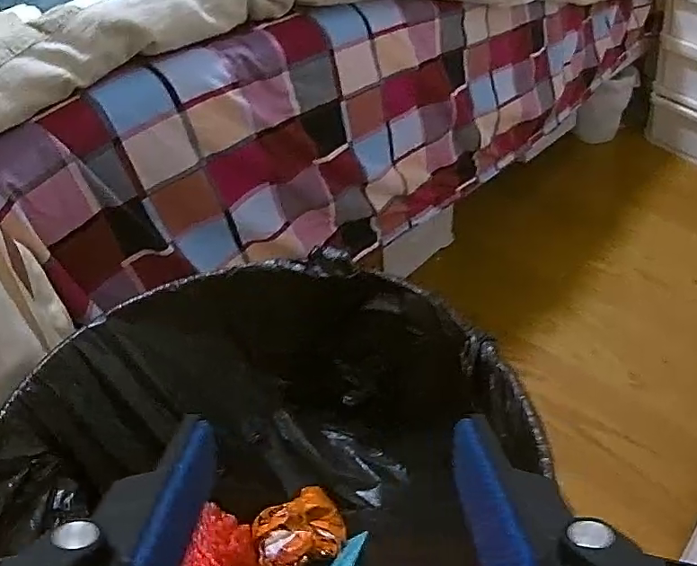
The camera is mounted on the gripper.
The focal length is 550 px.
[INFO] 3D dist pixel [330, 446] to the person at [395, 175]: Not in the image
[INFO] the orange wrapper at [301, 526] → pixel [66, 145] length: 35.8 centimeters
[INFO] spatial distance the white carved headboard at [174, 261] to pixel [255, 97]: White carved headboard not found
[INFO] pixel [542, 455] depth (from camera): 21.1 centimeters
[INFO] the black liner at [245, 279] depth: 31.8 centimeters
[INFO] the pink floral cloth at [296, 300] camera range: Pink floral cloth not found
